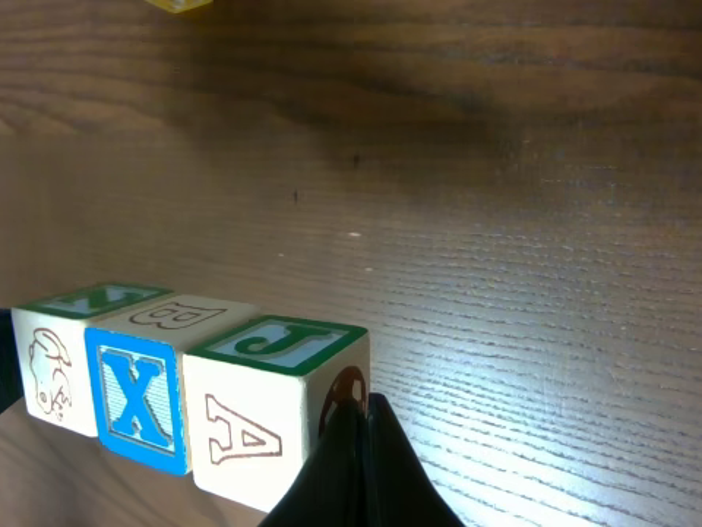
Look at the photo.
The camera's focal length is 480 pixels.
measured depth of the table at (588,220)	7 inches
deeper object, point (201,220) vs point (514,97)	point (201,220)
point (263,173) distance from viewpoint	10 inches
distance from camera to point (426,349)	8 inches
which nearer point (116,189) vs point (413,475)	point (413,475)
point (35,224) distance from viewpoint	14 inches
